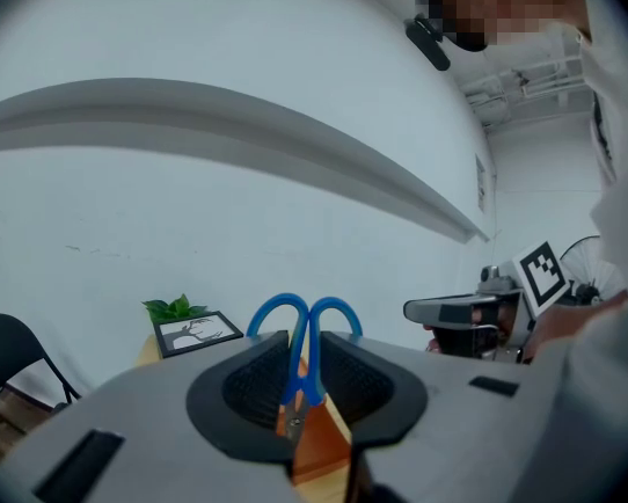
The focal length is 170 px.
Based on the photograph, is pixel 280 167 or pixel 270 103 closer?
pixel 270 103

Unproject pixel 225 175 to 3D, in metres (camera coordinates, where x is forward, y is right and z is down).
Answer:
(0.507, -0.291, -0.251)

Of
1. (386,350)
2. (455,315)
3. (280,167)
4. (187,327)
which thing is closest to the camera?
(386,350)

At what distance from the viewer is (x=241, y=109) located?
1.394ft

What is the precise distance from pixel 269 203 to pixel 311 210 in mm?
168

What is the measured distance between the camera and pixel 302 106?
44.0 centimetres

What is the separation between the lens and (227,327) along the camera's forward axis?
1.431 feet

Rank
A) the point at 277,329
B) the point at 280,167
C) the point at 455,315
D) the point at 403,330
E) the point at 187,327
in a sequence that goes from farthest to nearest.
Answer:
the point at 403,330 > the point at 277,329 > the point at 280,167 > the point at 187,327 > the point at 455,315

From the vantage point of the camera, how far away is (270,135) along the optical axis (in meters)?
0.556

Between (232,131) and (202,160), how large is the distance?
0.483ft

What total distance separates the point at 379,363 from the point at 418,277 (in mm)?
1287

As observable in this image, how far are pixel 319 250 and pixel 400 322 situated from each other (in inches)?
33.21

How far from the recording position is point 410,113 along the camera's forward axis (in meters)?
0.698

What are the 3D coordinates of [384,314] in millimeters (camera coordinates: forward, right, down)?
(981, 420, 379)

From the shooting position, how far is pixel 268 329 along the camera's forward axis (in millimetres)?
644

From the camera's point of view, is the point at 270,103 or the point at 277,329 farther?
the point at 277,329

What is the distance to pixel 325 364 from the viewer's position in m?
0.100

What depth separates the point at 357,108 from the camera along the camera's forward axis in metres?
0.536

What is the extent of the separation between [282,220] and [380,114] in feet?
2.010

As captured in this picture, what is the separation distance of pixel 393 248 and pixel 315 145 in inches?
26.69

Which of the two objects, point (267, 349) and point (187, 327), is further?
point (187, 327)

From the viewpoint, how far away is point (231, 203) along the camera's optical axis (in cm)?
53.0

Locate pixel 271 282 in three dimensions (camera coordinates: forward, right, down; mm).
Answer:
(631, -156, 115)
